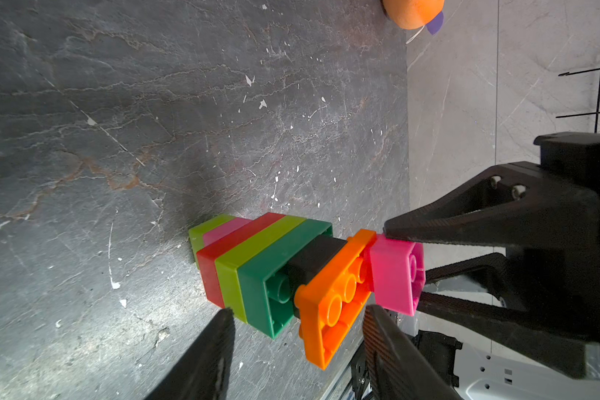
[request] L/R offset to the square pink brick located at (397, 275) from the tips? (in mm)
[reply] right by 48 millimeters
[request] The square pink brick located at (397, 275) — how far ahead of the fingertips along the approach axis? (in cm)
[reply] 2.7 centimeters
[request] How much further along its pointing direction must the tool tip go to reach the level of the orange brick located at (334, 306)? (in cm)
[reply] 0.5 centimeters
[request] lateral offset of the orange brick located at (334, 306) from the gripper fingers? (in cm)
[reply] right by 1.3 centimeters
